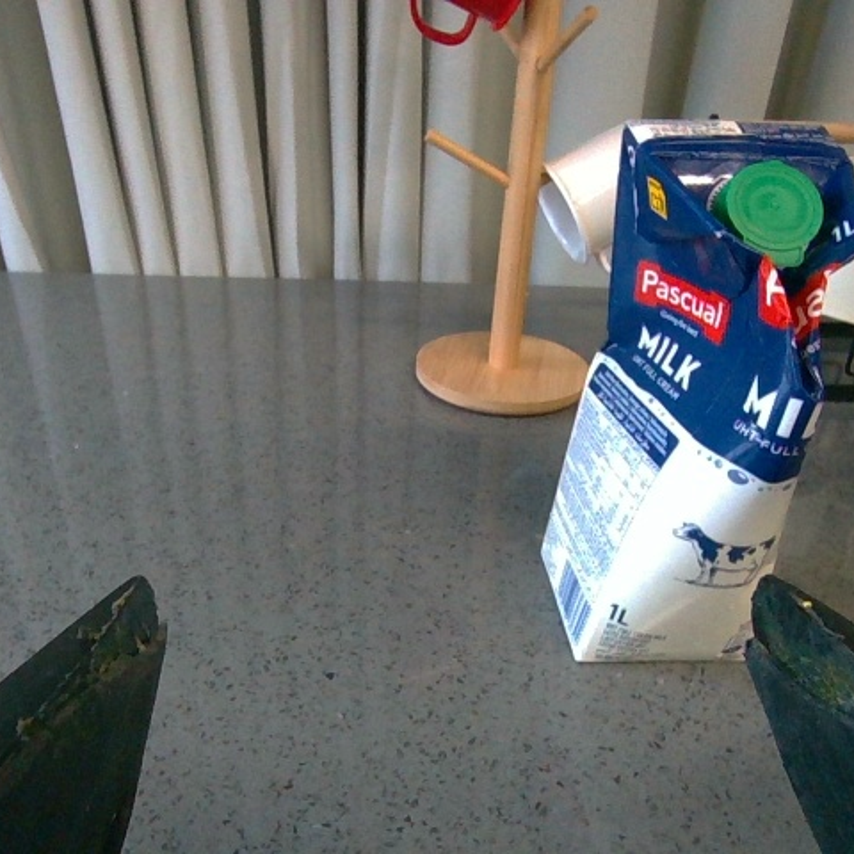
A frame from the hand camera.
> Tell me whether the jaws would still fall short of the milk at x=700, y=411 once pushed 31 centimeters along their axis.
No.
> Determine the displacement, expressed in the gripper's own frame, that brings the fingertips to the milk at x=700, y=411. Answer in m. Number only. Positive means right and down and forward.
(0.096, 0.039, 0.127)
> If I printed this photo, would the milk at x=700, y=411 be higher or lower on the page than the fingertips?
Higher.
